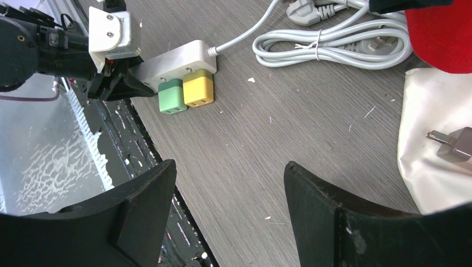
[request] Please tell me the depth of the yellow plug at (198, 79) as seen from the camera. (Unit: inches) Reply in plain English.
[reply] The z-distance from the camera to the yellow plug at (198, 79) is 13.6 in.
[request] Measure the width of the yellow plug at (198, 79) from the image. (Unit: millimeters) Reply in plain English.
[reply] The yellow plug at (198, 79) is approximately 44 mm in width.
